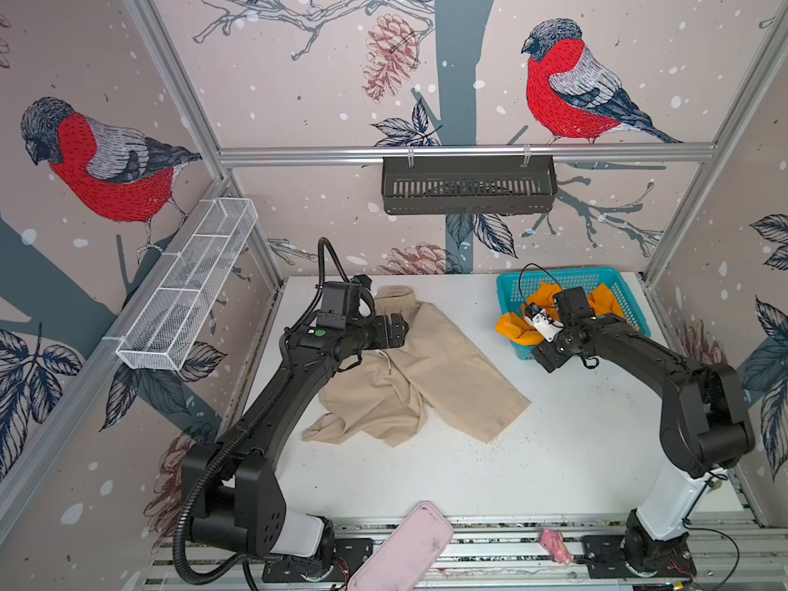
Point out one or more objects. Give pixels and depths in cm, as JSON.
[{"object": "aluminium horizontal frame bar", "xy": [474, 154], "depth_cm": 95.5}, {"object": "white wire mesh shelf", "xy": [159, 335], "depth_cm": 70.6}, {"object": "black hanging wire basket", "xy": [408, 189], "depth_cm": 95.1}, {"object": "pink flat case", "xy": [386, 582], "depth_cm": 69.4}, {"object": "small pink crumpled object", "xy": [553, 541], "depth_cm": 73.3}]
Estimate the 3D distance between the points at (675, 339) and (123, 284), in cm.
132.4
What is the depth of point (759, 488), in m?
0.856
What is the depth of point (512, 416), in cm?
93.1
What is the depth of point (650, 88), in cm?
86.2
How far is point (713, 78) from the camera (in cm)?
84.0
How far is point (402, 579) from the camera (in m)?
0.700
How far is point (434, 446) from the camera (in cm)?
89.0
